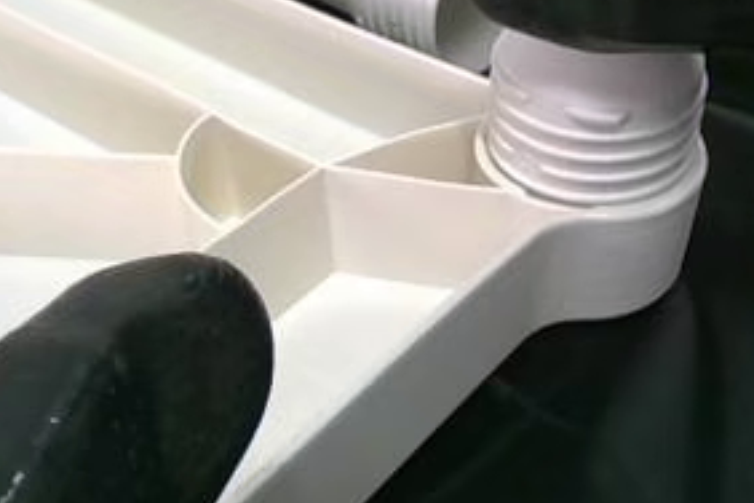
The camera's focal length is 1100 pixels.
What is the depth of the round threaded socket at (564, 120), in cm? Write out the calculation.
True size ≈ 4.1 cm
Edges: (485, 111), (695, 137)
Apparent size = √((695 − 485)² + (137 − 111)²) = 212 px
Depth = focal length × true size / apparent size = 1100 × 4.1 / 212 = 21.3 cm
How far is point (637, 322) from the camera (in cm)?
23.4
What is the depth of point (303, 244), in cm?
20.7
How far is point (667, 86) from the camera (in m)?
0.203
